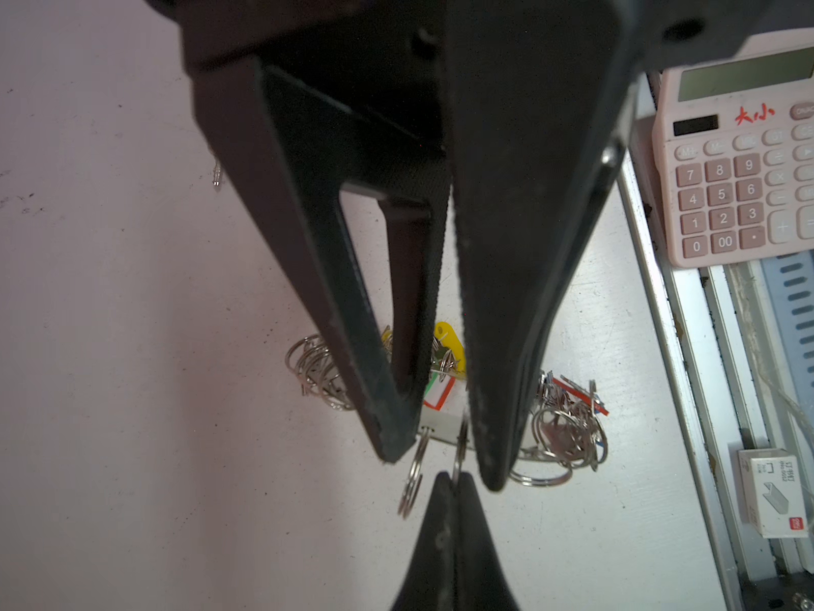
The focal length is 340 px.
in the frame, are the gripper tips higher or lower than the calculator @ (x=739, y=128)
lower
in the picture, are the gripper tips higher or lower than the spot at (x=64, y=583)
higher
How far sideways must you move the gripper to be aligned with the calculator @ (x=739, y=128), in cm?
21.6 centimetres right
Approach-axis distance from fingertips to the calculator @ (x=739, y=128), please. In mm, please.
221 millimetres
